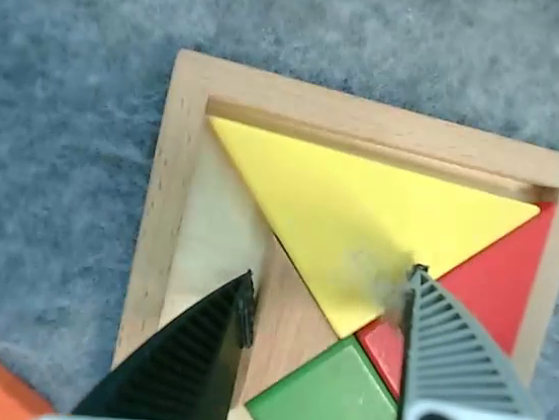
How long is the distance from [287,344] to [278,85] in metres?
0.069

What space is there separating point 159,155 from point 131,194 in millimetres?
15

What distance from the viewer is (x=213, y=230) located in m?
0.121

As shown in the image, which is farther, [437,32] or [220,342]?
[437,32]

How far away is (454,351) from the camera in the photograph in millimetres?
91

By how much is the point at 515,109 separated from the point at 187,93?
3.68 inches

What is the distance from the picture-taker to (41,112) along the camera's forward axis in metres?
0.114

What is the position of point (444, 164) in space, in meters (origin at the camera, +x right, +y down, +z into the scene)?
(0.045, -0.012, 0.124)

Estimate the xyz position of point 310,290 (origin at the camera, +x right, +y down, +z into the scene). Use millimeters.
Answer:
(8, 22, 122)

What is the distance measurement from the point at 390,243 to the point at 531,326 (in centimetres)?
5.2

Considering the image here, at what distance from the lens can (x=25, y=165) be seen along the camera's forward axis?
115 mm

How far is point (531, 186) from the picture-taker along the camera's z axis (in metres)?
0.130

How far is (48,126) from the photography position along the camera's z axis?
115 millimetres

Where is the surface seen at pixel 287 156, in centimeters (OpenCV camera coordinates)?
(0.2, -1.4, 11.6)

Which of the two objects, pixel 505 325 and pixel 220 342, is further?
pixel 505 325

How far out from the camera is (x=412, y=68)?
12.8cm

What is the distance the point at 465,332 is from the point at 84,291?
94mm

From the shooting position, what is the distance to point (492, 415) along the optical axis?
7.4 cm

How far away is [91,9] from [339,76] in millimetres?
64

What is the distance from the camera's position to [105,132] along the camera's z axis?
0.117m
